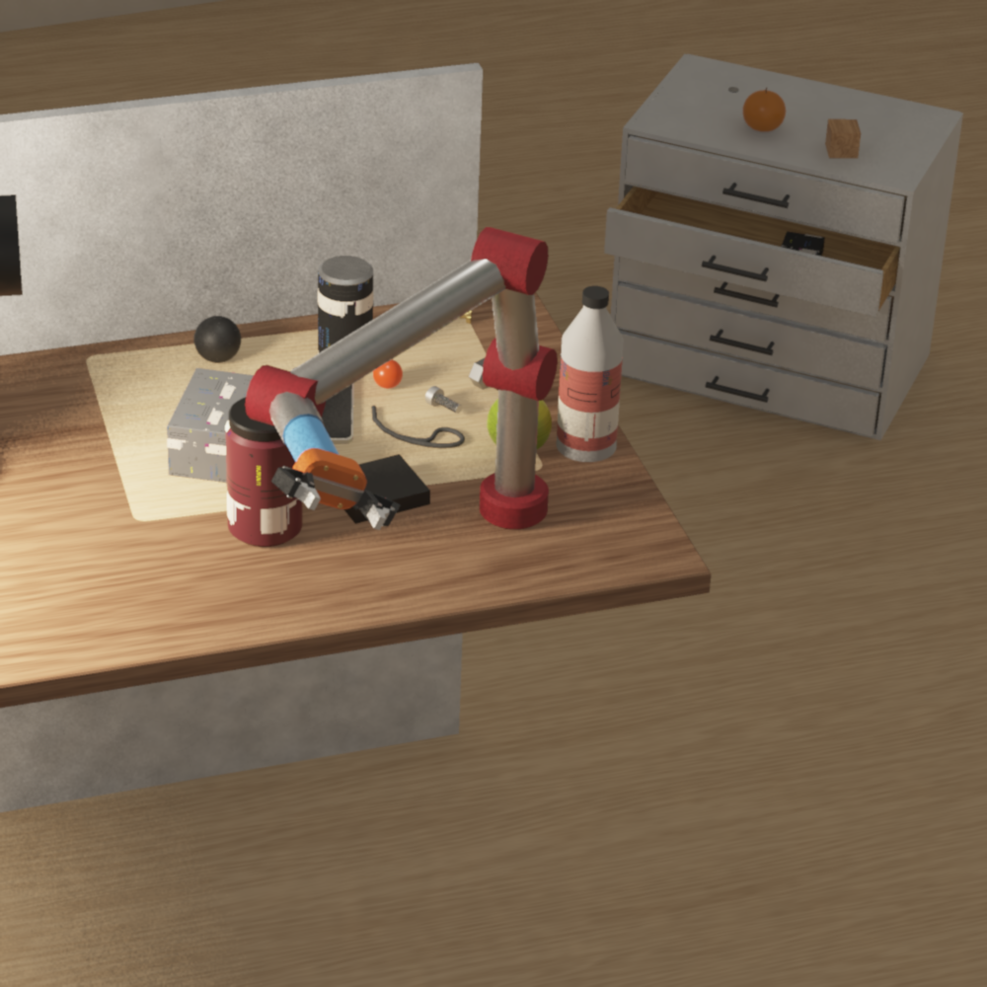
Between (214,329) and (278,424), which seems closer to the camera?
(278,424)

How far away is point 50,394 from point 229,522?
0.360 metres

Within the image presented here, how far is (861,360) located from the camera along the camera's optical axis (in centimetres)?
506.5

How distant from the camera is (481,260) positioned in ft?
9.981

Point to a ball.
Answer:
[388, 374]

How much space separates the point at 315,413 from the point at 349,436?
420 millimetres

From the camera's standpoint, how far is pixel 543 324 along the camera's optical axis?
3.623m

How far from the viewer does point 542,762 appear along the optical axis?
14.422 ft

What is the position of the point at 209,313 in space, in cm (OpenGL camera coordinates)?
(-37.7, 23.9, -389.3)

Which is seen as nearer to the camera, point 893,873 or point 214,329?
point 214,329

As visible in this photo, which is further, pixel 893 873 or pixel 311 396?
pixel 893 873

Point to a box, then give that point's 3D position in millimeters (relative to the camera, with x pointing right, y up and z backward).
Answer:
(203, 424), at (-325, 77, -3289)

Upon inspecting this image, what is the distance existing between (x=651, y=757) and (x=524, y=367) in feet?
4.556

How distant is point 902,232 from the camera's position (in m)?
4.949

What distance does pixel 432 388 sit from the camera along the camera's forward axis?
3452mm

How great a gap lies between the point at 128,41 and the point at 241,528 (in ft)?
10.922

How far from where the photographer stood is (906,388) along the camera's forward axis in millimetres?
5259

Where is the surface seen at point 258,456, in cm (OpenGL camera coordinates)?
(-25.2, 4.0, -314.2)

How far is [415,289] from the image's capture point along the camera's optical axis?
3971 millimetres
